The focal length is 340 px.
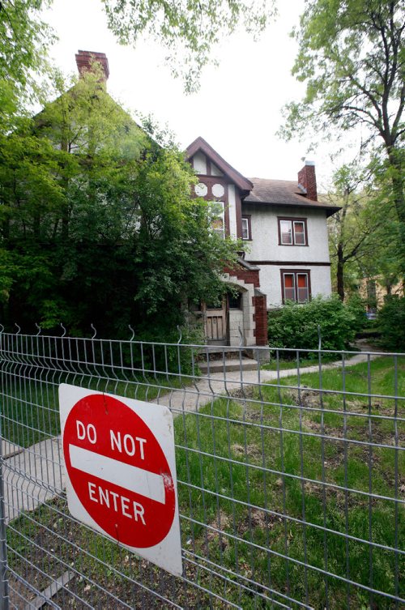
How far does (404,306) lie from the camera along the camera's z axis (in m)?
13.2

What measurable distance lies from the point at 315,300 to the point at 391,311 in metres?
3.02

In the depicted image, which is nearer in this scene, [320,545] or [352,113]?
[320,545]

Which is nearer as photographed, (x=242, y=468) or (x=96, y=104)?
(x=242, y=468)

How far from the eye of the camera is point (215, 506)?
321 cm

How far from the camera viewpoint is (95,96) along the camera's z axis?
1026 centimetres

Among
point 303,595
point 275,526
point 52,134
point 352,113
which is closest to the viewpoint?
point 303,595

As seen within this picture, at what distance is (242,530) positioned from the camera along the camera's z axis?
2.96 meters

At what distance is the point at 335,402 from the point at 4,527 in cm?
512

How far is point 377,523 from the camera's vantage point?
2783mm

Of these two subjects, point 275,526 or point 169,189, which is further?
point 169,189

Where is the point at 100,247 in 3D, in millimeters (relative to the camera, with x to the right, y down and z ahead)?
(-2789, -1578, 9203)

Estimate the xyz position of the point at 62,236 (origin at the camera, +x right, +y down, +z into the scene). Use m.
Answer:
(-3.78, -1.84, 9.08)

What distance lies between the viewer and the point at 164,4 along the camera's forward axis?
248 inches

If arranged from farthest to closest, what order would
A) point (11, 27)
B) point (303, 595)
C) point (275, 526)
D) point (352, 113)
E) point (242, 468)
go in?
point (352, 113) → point (11, 27) → point (242, 468) → point (275, 526) → point (303, 595)

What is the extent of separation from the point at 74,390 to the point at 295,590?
2041mm

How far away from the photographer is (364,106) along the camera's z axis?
48.7 feet

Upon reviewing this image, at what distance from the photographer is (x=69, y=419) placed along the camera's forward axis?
1.96 metres

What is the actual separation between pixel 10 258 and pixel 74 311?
2077 mm

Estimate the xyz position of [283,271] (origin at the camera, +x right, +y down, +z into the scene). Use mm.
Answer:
(4122, -1699, 17156)

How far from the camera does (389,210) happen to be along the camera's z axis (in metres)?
13.5

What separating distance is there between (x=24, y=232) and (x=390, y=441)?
9.63 m

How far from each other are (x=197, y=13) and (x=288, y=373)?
803 centimetres
